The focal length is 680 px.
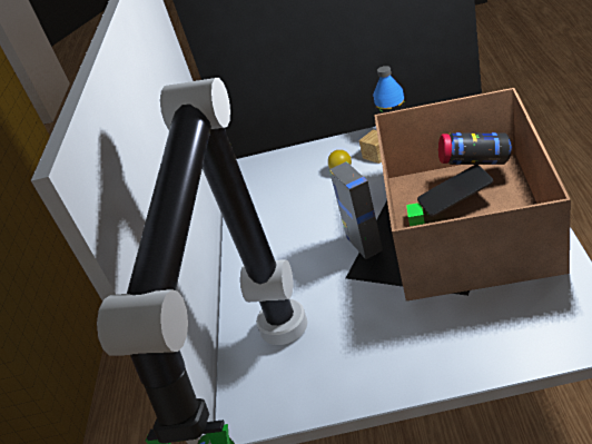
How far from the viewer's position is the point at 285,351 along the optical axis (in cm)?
123.4

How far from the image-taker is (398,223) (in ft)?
4.696

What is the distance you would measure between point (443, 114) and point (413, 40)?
39.5 cm

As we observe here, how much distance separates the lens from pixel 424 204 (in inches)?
55.21

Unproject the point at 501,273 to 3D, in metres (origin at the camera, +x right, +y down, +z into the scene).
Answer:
(0.369, 0.092, 1.210)

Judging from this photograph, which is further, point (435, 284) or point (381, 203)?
point (381, 203)

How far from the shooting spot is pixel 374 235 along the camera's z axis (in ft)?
4.422

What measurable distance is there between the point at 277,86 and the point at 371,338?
862 mm

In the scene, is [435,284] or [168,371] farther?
[435,284]

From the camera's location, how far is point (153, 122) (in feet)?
4.047

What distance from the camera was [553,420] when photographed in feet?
5.652

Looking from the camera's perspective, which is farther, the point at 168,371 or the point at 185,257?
the point at 185,257

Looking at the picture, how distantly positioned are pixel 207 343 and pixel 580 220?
153.4cm

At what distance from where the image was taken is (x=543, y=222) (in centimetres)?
113.6

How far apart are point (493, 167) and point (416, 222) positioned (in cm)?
24.7

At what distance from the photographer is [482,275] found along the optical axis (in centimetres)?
121.3

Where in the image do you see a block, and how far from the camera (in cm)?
(415, 215), 139.4 cm

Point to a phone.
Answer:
(454, 190)

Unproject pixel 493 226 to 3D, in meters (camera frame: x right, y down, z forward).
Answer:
(0.335, 0.008, 1.144)

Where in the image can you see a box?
(356, 209)

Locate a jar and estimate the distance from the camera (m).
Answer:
[474,148], 1.392 m
